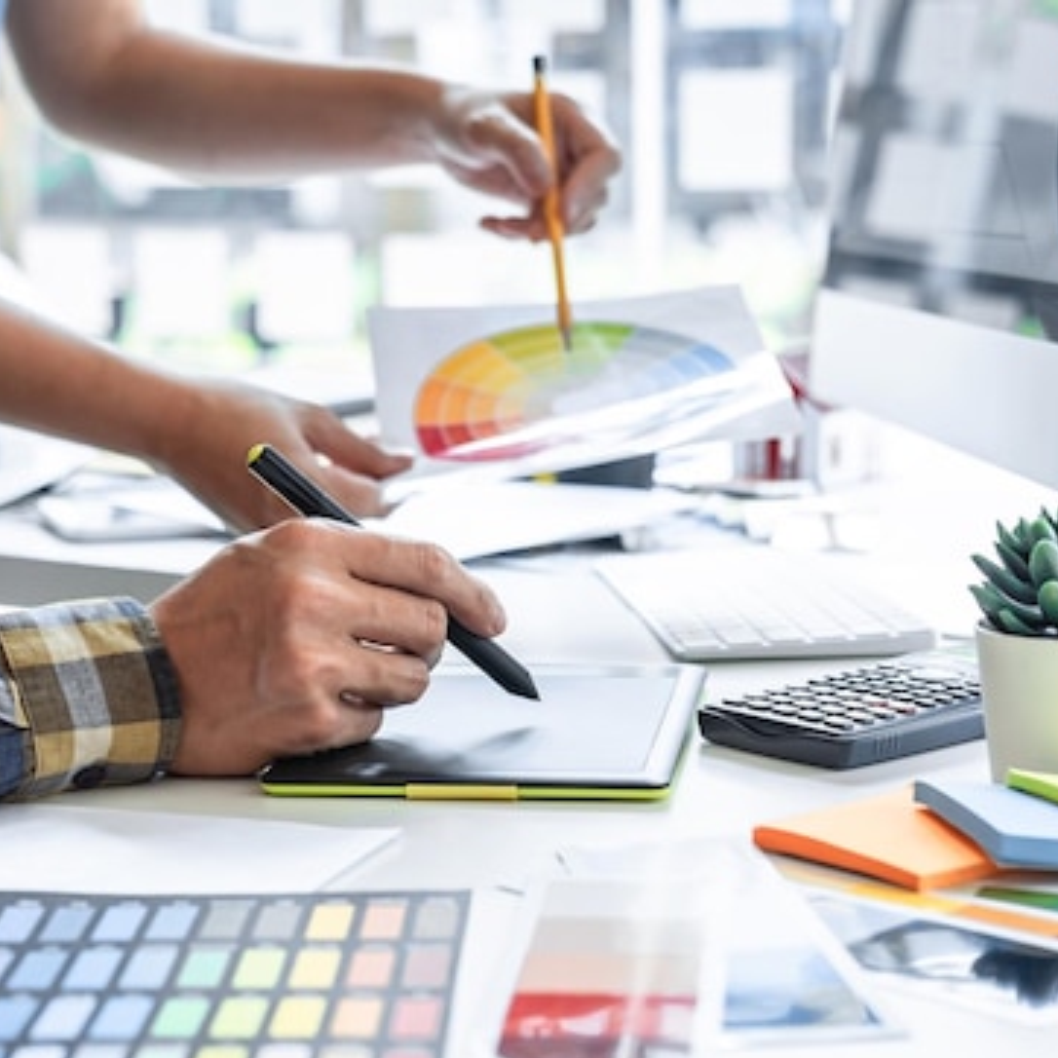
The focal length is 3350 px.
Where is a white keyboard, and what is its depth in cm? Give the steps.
Location: (761, 606)
Edge pixels: (600, 577), (933, 629)
Size in the image = √((933 − 600)² + (629 − 577)²) = 337 px
Physical size ≈ 18.5 cm
Distance from the camera = focal length × physical size ÷ size in the image = 3350 × 18.5 ÷ 337 = 183.9 cm
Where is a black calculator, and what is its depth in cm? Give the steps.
Location: (854, 711)
Edge pixels: (702, 732), (977, 697)
Size in the image = √((977 − 702)² + (732 − 697)²) = 277 px
Physical size ≈ 12.9 cm
Distance from the camera = focal length × physical size ÷ size in the image = 3350 × 12.9 ÷ 277 = 156.0 cm
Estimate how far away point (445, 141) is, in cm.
230.4
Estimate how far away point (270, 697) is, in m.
1.52
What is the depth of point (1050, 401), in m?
1.84
